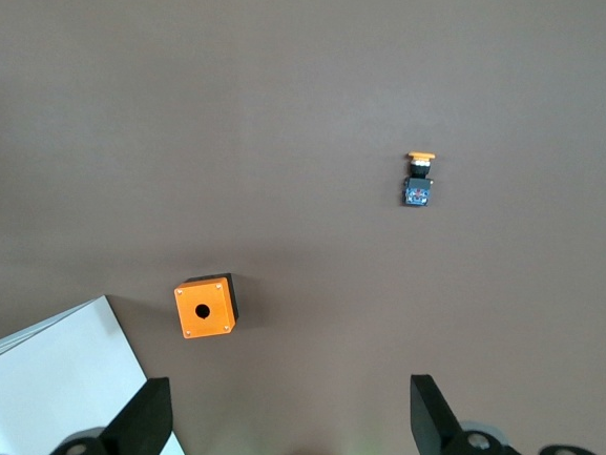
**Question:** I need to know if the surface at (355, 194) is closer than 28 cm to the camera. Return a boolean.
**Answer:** False

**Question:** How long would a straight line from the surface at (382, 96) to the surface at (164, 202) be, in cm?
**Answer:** About 37.1 cm.

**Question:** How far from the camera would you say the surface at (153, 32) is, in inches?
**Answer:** About 24.0 in.

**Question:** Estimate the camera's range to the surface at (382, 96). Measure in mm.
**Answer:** About 604 mm.

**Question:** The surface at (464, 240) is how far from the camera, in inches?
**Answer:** About 24.6 in.

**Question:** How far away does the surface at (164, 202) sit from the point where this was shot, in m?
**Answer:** About 0.641 m.

